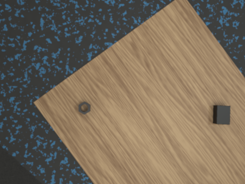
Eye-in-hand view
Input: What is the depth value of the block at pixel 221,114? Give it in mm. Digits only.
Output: 394
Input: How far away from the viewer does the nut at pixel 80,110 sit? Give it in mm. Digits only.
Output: 383
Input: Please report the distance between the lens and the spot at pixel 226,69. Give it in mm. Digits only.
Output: 412
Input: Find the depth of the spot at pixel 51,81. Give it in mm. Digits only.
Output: 393
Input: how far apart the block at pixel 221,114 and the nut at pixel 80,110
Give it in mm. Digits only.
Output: 242
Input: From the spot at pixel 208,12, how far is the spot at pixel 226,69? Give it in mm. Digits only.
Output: 109
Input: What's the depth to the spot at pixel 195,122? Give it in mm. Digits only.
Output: 405
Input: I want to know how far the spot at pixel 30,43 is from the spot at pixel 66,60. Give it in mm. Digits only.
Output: 69
